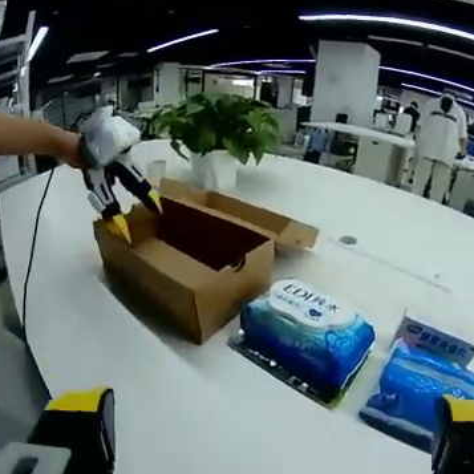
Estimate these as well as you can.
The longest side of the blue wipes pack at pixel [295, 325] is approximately 140 mm.
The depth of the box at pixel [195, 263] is 484 mm.
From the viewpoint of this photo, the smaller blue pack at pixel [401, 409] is 236 mm away.
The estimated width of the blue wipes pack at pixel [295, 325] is 100 mm.
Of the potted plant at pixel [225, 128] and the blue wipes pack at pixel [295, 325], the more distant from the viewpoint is the potted plant.
